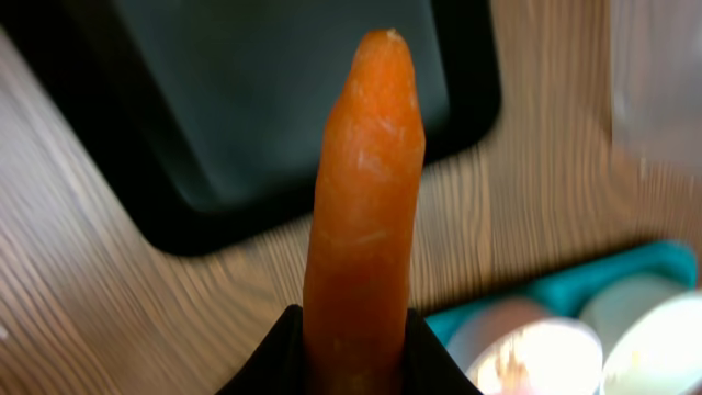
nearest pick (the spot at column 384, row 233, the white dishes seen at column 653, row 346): The spot at column 384, row 233
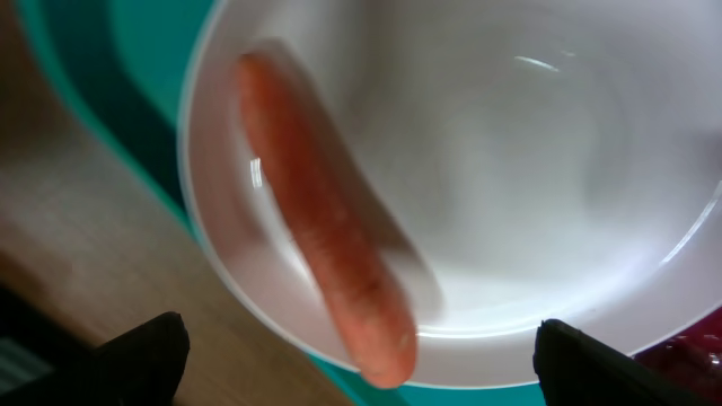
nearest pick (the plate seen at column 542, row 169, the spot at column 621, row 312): The plate seen at column 542, row 169
